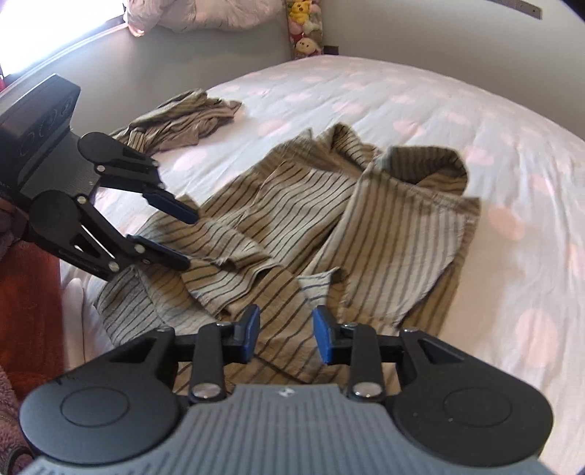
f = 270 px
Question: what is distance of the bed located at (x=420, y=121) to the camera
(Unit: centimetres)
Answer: 52 cm.

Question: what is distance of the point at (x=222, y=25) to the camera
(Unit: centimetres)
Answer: 128 cm.

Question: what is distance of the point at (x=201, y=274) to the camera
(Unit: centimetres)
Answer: 26 cm.

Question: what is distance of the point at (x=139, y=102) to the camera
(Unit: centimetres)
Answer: 129 cm.

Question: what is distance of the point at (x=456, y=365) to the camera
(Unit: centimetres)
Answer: 6 cm.

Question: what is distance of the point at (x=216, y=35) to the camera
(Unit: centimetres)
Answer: 132 cm.

